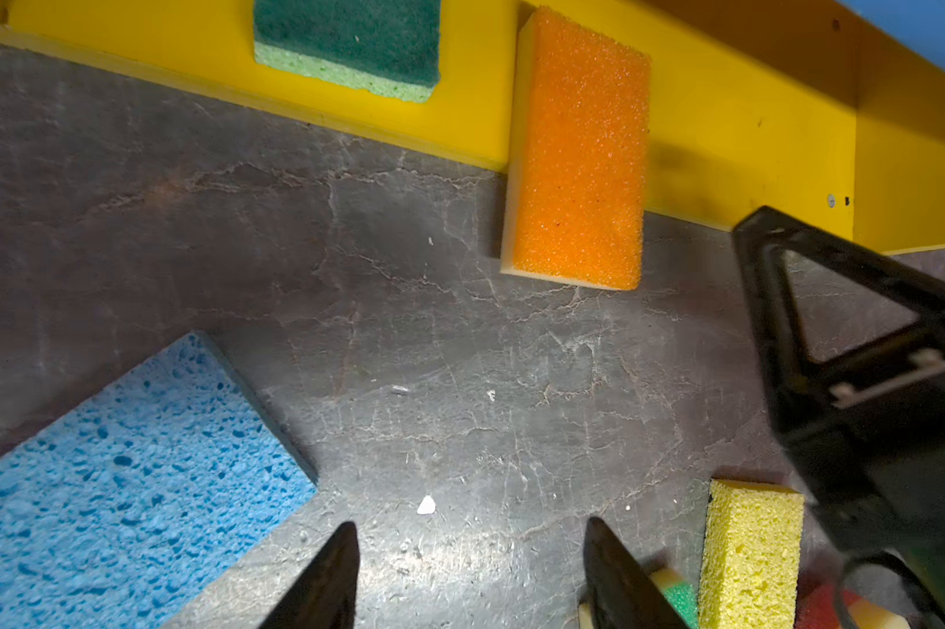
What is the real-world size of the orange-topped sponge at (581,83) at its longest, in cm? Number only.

11.8

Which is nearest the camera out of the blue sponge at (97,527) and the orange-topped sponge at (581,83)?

blue sponge

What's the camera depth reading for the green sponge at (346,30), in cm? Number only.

15.2

